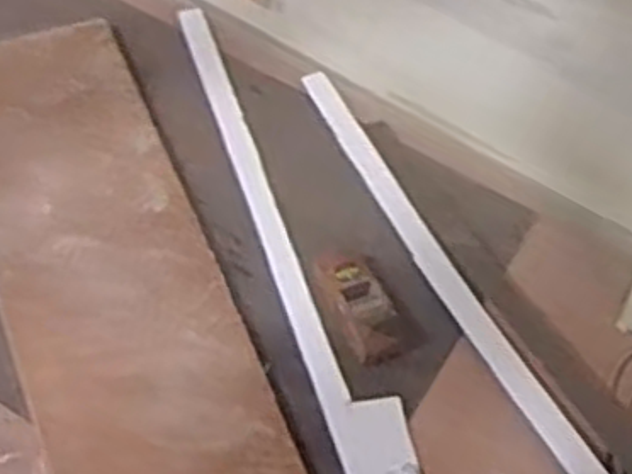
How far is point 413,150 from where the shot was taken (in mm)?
1076

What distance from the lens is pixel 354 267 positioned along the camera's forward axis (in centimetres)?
95.2

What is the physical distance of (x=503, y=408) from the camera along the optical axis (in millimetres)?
909

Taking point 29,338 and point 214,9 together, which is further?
point 214,9

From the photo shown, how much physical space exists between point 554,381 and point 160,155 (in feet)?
1.433

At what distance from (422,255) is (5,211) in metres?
0.405

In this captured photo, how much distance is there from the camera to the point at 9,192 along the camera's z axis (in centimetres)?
98.9

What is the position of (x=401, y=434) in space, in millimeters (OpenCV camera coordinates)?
(74, 171, 887)

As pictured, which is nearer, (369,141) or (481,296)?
(481,296)

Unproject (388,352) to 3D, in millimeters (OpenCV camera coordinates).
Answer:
(65, 104, 924)

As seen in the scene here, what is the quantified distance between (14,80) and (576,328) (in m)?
0.621

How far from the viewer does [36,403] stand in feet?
2.786

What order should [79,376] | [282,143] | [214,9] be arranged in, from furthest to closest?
1. [214,9]
2. [282,143]
3. [79,376]

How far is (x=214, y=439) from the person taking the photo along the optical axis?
854 mm

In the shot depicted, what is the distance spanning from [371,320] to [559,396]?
180mm

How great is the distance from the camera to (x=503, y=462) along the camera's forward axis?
878 mm

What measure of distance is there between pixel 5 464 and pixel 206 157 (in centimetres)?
36.3

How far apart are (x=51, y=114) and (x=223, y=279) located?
0.873ft

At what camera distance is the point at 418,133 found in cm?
108.2

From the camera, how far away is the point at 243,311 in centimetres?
93.3

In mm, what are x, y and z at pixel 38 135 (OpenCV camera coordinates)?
(-282, -104, 1028)

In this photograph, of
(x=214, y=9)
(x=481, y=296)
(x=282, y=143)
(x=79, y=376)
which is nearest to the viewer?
(x=79, y=376)

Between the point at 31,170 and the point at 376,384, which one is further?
the point at 31,170
